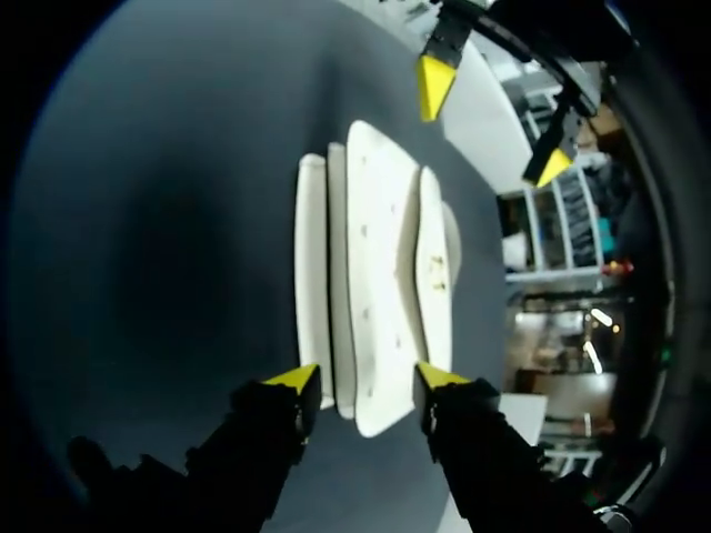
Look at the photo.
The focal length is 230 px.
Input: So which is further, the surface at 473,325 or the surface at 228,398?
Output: The surface at 473,325
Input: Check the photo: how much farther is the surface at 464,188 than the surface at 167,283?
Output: 30.2 cm
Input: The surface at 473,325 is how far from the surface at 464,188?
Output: 25.5 cm
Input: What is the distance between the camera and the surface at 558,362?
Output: 269.4 cm
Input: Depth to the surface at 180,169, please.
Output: 10.3 cm
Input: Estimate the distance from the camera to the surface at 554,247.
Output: 196.2 cm
